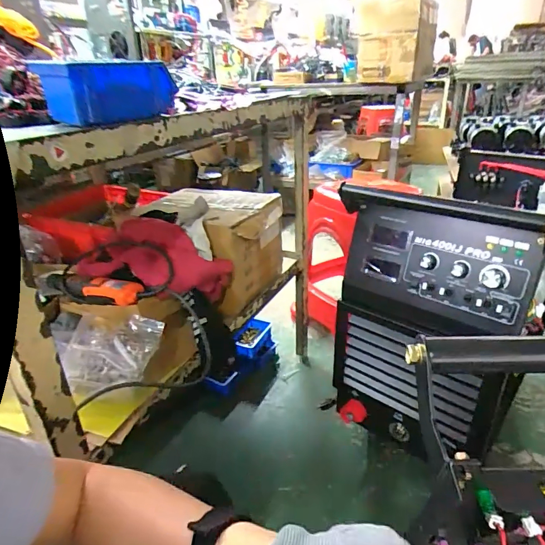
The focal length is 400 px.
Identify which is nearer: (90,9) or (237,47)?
(90,9)

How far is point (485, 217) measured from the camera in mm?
544

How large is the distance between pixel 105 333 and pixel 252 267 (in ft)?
1.07

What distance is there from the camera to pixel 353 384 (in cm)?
83.5

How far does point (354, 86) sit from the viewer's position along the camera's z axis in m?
1.94

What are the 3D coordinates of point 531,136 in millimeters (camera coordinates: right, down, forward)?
(1362, -715, 2097)

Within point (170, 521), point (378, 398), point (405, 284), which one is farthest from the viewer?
point (378, 398)

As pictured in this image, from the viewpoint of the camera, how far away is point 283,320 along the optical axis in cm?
142.1

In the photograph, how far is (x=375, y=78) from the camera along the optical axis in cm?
185.4

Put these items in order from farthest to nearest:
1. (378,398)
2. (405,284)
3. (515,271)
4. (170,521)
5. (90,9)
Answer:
(90,9), (378,398), (405,284), (515,271), (170,521)

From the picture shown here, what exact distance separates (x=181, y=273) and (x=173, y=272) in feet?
0.07

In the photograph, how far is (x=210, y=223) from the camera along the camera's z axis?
788 mm

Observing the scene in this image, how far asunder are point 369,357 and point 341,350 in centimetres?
6.8

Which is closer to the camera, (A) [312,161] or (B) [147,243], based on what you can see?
(B) [147,243]

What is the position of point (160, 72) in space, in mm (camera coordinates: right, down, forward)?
(-149, -268, 533)

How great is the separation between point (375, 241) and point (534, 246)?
0.807ft

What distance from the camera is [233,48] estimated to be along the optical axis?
96.95 inches

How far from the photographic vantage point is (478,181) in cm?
111.5

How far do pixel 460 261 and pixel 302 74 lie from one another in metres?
1.65

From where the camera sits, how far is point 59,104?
1.699 feet

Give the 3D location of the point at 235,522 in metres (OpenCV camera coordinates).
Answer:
(-0.027, 0.185, 0.295)

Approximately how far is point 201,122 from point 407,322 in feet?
1.57

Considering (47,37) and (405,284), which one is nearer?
(405,284)
